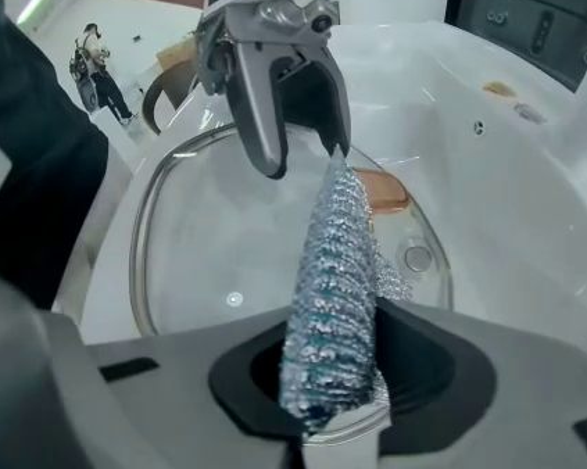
Q1. Give a pixel on the metal scrubber, and its distance along the optical axis in inches.
A1. (329,278), 2.4 in

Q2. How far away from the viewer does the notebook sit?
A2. This image doesn't seem to have a notebook in it.

